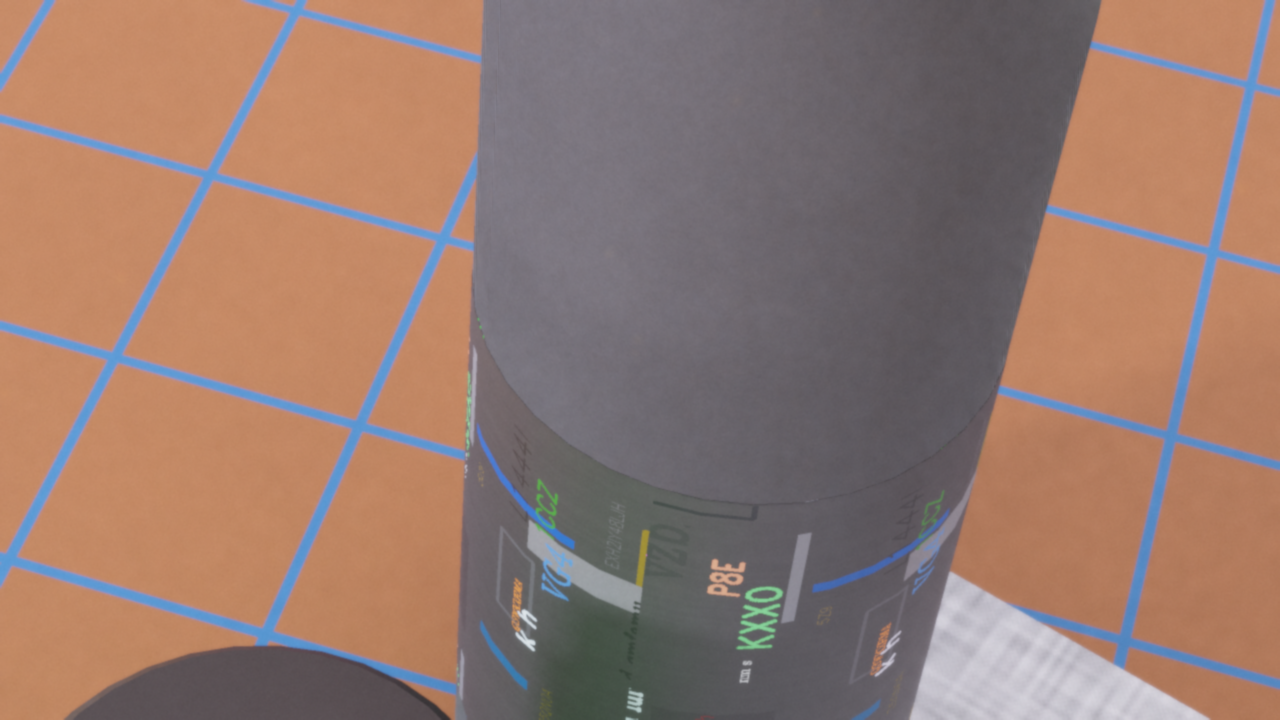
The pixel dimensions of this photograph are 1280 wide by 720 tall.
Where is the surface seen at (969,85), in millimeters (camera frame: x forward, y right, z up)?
(396, 44, 37)

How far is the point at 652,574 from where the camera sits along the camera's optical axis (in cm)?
47.3

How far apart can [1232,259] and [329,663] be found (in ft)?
1.05

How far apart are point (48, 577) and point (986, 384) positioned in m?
0.24

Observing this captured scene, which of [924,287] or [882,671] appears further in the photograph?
[882,671]

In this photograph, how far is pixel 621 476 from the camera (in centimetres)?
45.7

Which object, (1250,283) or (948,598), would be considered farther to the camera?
(1250,283)

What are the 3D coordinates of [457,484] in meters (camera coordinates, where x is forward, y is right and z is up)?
(0.644, -0.040, -0.027)

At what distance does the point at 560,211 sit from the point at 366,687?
0.08 m

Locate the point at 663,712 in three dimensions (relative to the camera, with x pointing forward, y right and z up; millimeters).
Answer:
(504, 4, -60)

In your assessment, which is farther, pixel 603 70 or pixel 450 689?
pixel 450 689

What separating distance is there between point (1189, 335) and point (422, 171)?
7.18 inches

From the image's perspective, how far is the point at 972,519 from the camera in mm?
648

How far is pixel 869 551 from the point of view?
18.67 inches

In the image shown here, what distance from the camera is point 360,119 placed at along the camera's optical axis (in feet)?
2.32

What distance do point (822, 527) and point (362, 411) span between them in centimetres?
21.2

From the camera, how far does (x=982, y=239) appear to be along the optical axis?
0.42 m

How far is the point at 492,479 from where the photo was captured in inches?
19.33

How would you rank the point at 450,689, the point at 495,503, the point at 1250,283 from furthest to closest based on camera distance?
the point at 1250,283 → the point at 450,689 → the point at 495,503

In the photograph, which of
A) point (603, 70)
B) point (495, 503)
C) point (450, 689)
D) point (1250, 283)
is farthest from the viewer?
point (1250, 283)

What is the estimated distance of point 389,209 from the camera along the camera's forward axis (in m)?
0.69

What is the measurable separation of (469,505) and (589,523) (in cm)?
4.8

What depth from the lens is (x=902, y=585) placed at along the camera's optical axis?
1.613 ft
